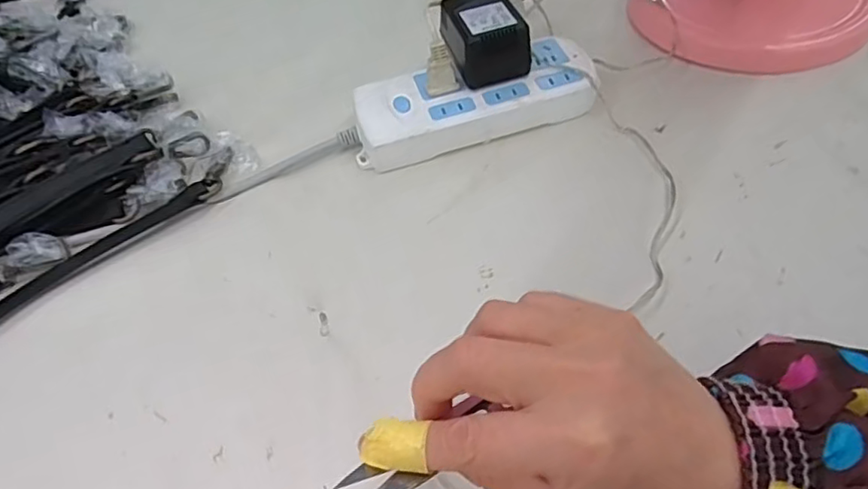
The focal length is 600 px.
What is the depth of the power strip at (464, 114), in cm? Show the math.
Endpoints: (356, 131), (596, 68)
Actual size ≈ 19.0 cm
Size in the image = √((596 - 356)² + (131 - 68)²) = 248 px
Depth = focal length · actual size / size in the image = 600 · 19.0 / 248 = 46.0 cm
